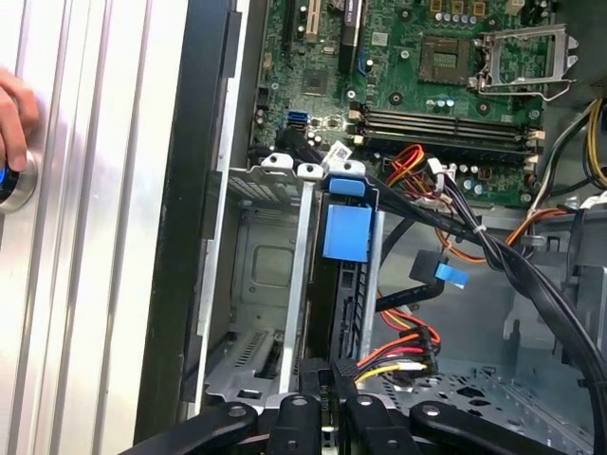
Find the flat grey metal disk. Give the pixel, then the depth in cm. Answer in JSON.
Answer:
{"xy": [343, 301], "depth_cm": 18.6}

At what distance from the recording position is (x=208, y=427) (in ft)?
0.325

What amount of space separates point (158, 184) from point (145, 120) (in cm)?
6.1

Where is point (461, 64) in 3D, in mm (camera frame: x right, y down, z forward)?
(138, -144, 321)

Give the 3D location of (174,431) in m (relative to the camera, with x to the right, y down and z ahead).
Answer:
(-0.033, 0.052, 0.096)

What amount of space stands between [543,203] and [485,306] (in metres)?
0.103

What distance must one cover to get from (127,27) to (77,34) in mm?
48

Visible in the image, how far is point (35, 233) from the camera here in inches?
13.80

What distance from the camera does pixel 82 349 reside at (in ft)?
1.135

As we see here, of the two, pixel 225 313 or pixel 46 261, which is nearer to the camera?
pixel 225 313

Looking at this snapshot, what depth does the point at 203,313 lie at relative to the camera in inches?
6.84

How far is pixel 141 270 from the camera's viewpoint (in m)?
0.346

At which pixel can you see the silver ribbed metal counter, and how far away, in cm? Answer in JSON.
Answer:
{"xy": [104, 237], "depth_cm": 34.8}

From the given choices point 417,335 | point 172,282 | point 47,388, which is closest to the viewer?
point 172,282

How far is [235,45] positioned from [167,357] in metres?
0.147

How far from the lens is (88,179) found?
0.350 meters

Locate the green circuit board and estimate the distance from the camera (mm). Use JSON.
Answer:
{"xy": [446, 56], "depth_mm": 323}

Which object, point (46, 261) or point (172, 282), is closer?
point (172, 282)

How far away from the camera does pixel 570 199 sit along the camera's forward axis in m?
0.324

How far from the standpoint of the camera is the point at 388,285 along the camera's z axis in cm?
33.7
